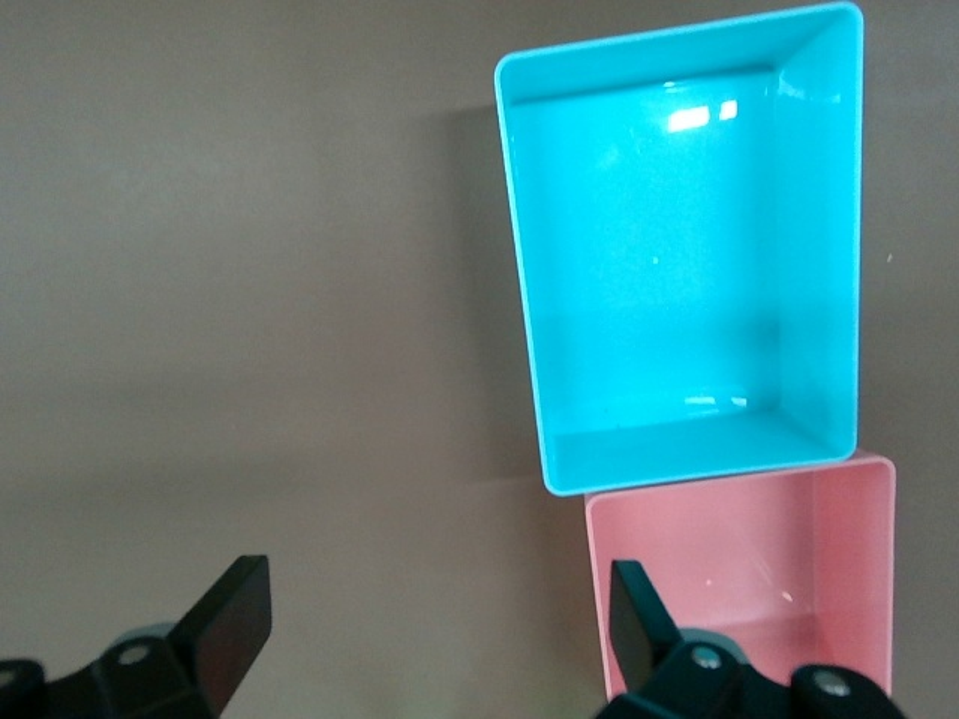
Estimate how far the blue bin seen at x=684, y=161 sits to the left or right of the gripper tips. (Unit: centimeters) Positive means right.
18.5

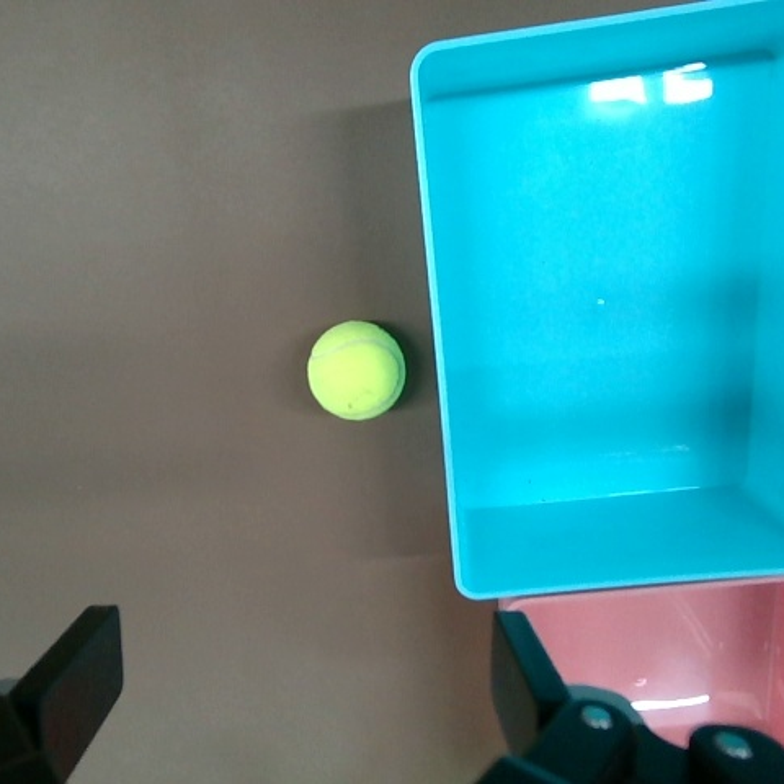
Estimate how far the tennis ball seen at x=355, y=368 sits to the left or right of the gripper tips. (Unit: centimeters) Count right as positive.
1.4

